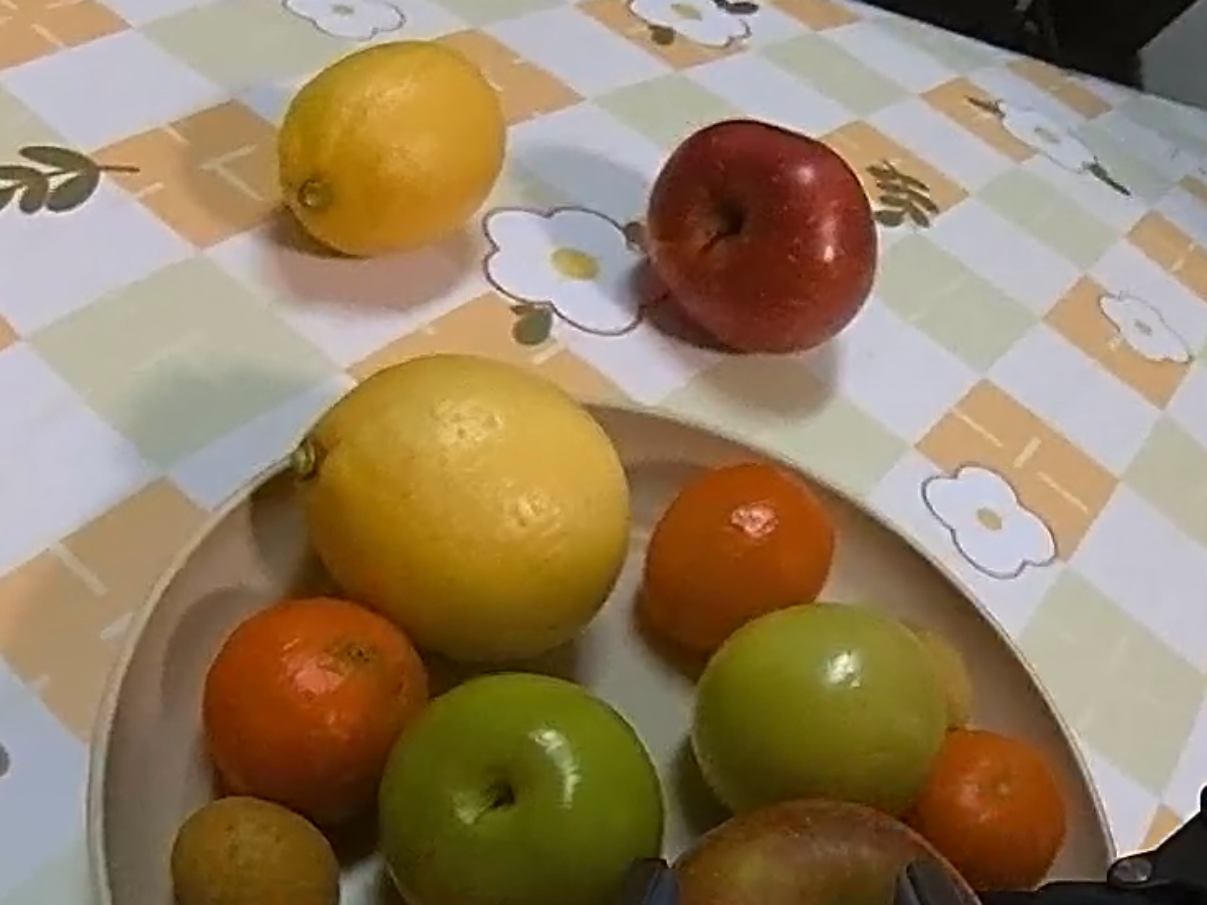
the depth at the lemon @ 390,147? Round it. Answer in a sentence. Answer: Measured from the camera, the lemon @ 390,147 is 27 cm away.
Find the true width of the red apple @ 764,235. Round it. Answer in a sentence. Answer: The red apple @ 764,235 is roughly 6 cm across.
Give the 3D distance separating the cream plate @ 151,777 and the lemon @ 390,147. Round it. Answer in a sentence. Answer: The cream plate @ 151,777 and the lemon @ 390,147 are 16 cm apart.
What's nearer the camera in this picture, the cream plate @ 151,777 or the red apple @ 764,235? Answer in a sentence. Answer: Of the cream plate @ 151,777 and the red apple @ 764,235, the camera is closer to the cream plate.
